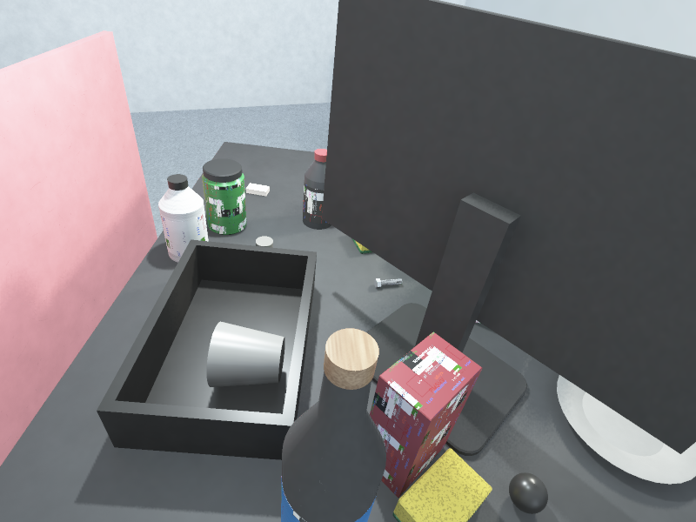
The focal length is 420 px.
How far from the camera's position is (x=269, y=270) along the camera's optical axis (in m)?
0.678

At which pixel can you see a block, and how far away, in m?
(257,190), 0.922 m

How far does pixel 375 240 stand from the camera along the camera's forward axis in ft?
1.907

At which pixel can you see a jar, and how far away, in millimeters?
(224, 196), 744 millimeters

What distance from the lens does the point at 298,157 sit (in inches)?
43.32

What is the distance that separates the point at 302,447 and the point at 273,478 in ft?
0.742

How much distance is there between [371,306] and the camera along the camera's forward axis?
2.268ft

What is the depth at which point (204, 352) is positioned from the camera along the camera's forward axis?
58.1 centimetres

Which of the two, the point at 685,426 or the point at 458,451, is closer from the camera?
the point at 685,426

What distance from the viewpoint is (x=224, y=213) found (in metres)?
0.766

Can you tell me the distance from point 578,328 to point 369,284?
1.220 feet

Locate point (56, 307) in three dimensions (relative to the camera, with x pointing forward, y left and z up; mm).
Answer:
(891, 622, -100)

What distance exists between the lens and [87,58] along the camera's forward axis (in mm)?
904

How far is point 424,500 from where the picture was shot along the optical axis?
1.393 ft

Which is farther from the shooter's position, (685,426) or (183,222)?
(183,222)

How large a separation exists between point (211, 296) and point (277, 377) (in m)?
0.221

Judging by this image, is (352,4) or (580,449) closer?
(352,4)

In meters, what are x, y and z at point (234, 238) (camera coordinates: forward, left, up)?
(0.797, 0.217, 0.042)

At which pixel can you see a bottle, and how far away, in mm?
(315, 192), 798 mm

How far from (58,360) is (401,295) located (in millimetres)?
771
